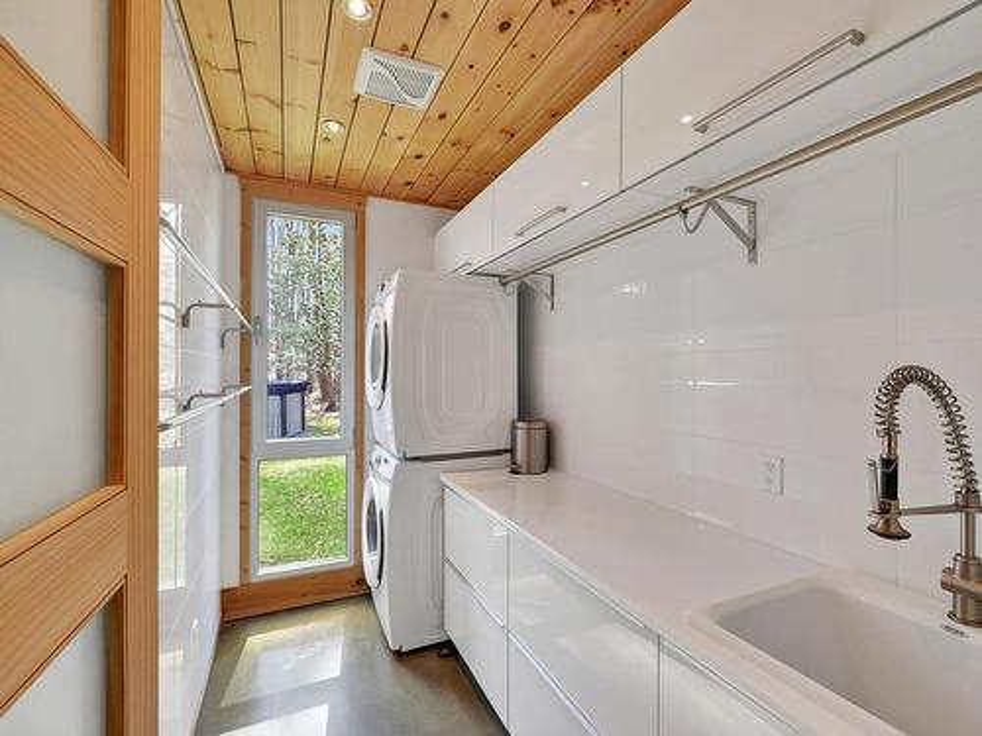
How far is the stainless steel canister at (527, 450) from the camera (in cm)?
233.6
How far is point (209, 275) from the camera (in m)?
1.238
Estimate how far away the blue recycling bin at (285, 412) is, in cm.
282.6
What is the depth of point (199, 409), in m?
1.240
